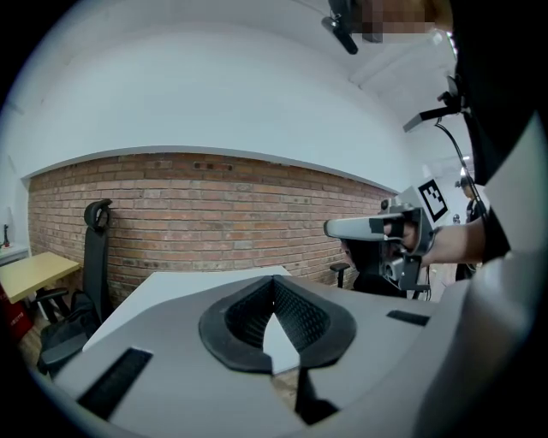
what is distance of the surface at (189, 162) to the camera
24.0 in

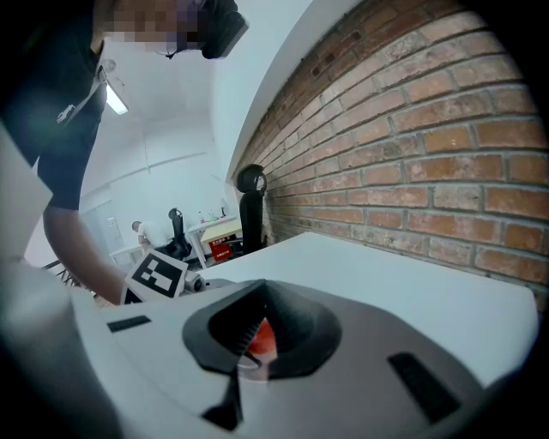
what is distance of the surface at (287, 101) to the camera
18.1 in

